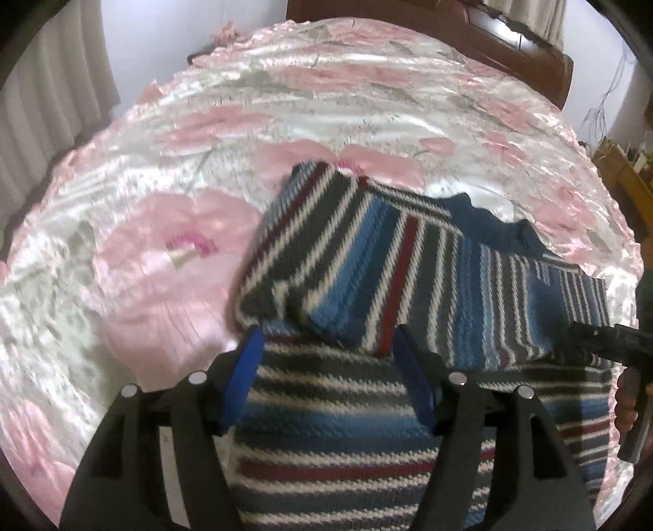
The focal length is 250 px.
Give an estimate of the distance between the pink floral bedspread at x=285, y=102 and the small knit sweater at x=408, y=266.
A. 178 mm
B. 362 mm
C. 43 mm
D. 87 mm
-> B. 362 mm
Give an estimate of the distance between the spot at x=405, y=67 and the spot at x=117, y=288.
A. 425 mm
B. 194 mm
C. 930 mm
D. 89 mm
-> C. 930 mm
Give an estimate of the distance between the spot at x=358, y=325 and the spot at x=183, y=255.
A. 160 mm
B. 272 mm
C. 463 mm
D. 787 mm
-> A. 160 mm
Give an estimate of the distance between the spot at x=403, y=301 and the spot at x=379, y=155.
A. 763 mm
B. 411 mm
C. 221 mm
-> C. 221 mm
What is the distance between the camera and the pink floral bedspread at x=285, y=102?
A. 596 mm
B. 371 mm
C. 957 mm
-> B. 371 mm
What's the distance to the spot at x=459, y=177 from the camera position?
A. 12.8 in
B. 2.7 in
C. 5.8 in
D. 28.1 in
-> A. 12.8 in
